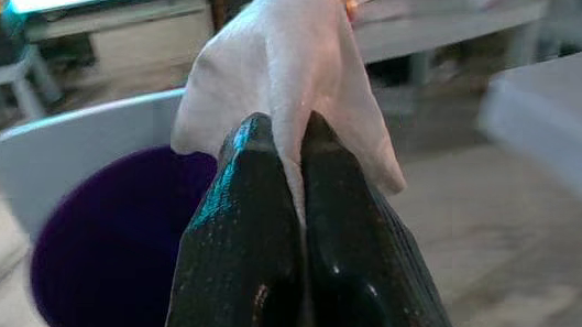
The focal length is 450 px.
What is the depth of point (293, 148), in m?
0.072
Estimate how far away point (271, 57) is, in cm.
9.1
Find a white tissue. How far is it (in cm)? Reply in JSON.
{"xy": [283, 61], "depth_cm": 8.7}
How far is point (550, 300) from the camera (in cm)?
91.8
